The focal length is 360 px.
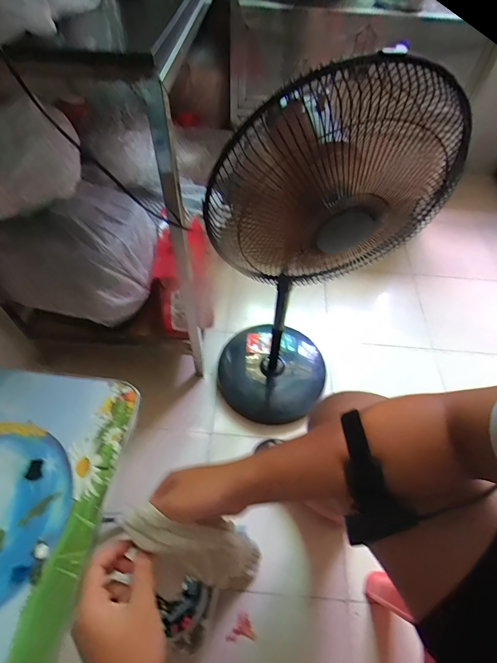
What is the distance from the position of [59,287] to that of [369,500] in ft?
2.502

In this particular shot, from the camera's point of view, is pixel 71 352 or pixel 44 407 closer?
pixel 44 407

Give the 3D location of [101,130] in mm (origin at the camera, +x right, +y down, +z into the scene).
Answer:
(-429, -584, 1042)

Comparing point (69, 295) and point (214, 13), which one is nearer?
point (69, 295)

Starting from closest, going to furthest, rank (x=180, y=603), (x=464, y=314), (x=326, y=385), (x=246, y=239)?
1. (x=246, y=239)
2. (x=180, y=603)
3. (x=326, y=385)
4. (x=464, y=314)

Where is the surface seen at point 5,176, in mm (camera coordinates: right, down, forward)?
(-458, -292, 673)

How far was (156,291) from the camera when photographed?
104.0 centimetres

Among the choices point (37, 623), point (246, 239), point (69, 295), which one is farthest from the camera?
point (69, 295)

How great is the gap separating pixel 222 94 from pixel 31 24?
3.488 ft

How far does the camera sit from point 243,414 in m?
1.026

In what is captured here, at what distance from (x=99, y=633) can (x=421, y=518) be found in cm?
32.1

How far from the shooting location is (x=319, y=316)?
4.603 feet

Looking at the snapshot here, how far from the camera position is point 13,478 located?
0.427m

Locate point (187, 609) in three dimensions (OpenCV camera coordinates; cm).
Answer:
(-11.2, 50.9, 65.5)

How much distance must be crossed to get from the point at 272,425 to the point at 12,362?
2.628ft

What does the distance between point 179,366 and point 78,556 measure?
67.8cm

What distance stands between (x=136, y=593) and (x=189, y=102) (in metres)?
1.450

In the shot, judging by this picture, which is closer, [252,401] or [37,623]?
[37,623]

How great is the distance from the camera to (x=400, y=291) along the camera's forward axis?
133.1cm

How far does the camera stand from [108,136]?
3.351ft

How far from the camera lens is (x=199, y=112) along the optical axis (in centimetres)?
133.9

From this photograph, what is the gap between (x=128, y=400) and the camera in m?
0.493

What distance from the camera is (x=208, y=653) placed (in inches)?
27.99
